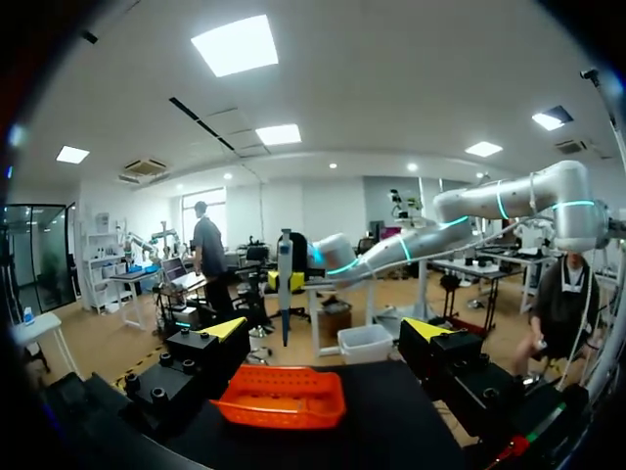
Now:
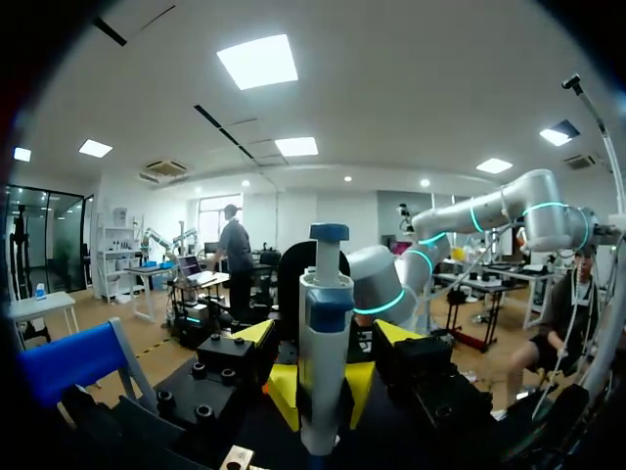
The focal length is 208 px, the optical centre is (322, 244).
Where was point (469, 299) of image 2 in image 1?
[462, 283]
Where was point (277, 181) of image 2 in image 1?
[259, 172]
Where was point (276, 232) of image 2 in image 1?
[261, 224]
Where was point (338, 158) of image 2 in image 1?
[323, 144]
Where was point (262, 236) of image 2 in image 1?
[248, 229]
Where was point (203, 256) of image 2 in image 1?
[190, 254]
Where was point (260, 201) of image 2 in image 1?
[244, 193]
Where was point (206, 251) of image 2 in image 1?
[192, 249]
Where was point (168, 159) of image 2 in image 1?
[146, 157]
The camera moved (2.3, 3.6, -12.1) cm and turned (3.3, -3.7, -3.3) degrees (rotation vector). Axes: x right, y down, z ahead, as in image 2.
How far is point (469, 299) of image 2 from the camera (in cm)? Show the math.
Same point in image 1: (462, 283)
Lens distortion: too large to triangulate
Estimated depth ≈ 333.0 cm
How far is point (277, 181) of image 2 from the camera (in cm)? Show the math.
Same point in image 1: (259, 172)
Lens distortion: too large to triangulate
Estimated depth ≈ 452.0 cm
